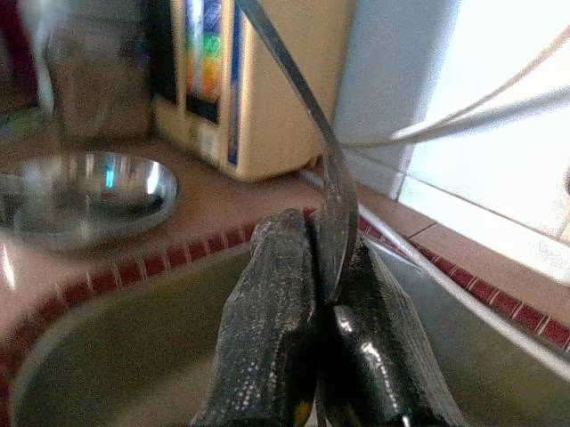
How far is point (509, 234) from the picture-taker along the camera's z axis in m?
0.352

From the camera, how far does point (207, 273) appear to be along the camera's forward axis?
325mm

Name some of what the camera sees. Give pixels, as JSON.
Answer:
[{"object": "thin metal utensil", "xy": [310, 105]}]

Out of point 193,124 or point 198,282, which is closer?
point 198,282

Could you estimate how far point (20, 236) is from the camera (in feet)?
0.940

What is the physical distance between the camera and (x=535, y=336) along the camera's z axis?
27.4cm

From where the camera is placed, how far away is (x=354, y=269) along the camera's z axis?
2.63 inches

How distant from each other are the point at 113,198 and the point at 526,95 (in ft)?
1.335

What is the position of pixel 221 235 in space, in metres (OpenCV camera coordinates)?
(-0.061, 0.027, 0.343)

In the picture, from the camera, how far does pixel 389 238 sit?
36.3cm

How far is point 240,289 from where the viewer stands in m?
0.065

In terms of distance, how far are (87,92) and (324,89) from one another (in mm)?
297

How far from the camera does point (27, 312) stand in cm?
23.7

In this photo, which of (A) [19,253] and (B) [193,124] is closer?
(A) [19,253]

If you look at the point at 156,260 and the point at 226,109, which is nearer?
the point at 156,260

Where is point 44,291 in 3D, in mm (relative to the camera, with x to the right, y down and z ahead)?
(-174, 61, 255)

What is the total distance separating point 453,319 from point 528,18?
10.68 inches

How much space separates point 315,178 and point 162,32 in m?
0.261
